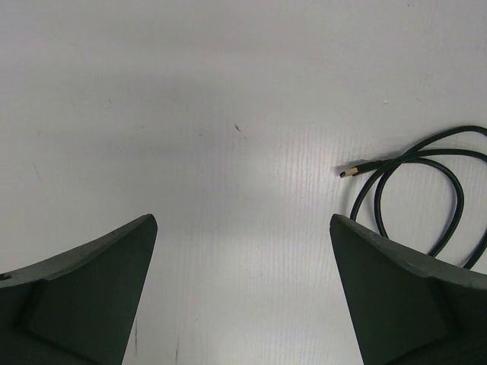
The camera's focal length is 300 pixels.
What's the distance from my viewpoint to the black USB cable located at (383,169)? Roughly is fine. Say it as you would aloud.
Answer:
twenty-six centimetres
